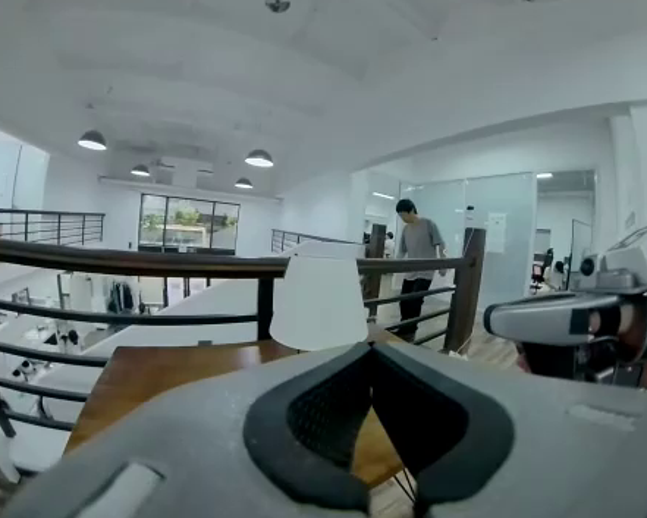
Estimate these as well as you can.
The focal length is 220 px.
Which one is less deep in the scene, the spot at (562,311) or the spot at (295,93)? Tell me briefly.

Closer: the spot at (562,311)

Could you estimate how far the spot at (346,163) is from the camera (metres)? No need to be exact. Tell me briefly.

Depth: 3.4 m.

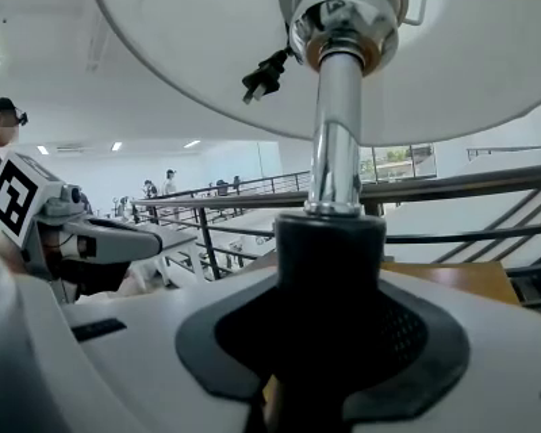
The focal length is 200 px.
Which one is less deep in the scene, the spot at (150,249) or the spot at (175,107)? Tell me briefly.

Closer: the spot at (150,249)

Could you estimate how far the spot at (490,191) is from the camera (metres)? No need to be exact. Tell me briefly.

Depth: 0.4 m.

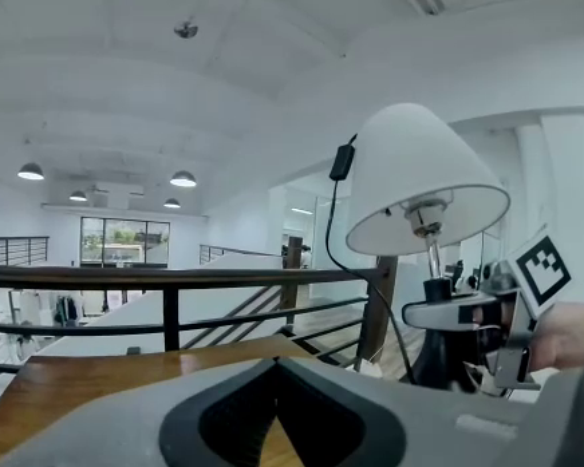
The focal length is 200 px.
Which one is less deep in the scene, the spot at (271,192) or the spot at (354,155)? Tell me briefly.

Closer: the spot at (354,155)

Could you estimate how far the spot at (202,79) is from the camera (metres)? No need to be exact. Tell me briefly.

Depth: 2.8 m.

